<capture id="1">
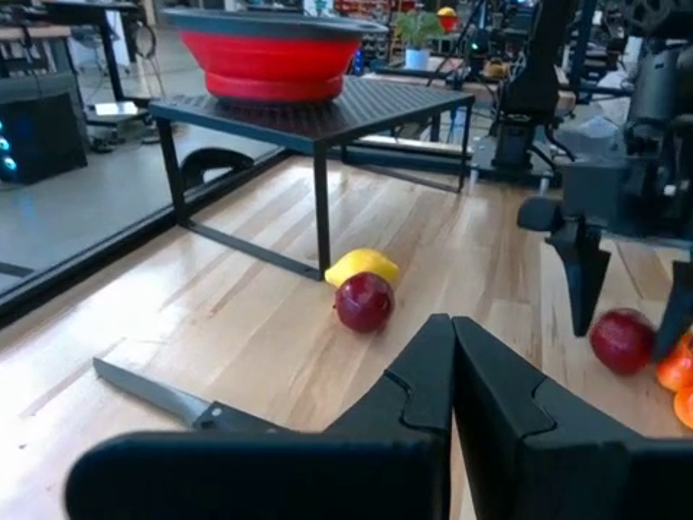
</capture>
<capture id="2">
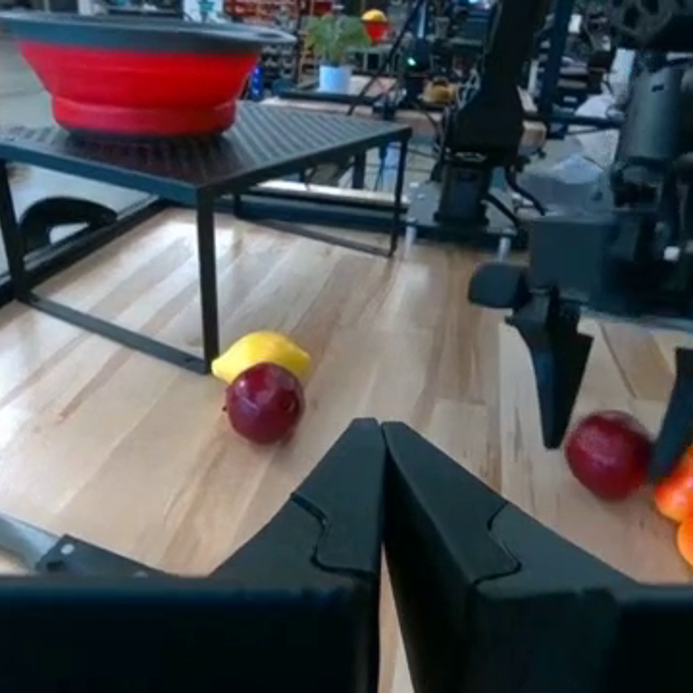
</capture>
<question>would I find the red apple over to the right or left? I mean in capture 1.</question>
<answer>right</answer>
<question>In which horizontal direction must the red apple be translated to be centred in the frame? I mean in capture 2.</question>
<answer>left</answer>
